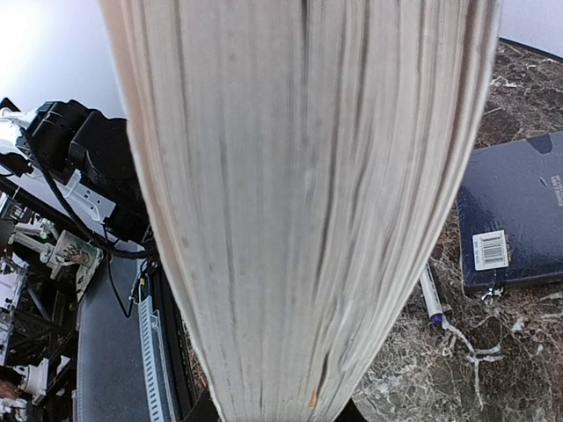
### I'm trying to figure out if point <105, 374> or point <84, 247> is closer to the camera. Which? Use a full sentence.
Of point <105, 374> and point <84, 247>, the camera is closer to point <105, 374>.

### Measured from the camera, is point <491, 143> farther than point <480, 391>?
Yes

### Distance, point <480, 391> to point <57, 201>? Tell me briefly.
Straight-line distance, point <480, 391> to point <57, 201>: 100.9 cm.

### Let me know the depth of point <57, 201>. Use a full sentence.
The distance between the lens and point <57, 201> is 74.1 cm.

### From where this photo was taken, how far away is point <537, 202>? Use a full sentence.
The camera is separated from point <537, 202> by 20.6 cm.

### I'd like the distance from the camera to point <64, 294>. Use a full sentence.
The depth of point <64, 294> is 335.6 cm.

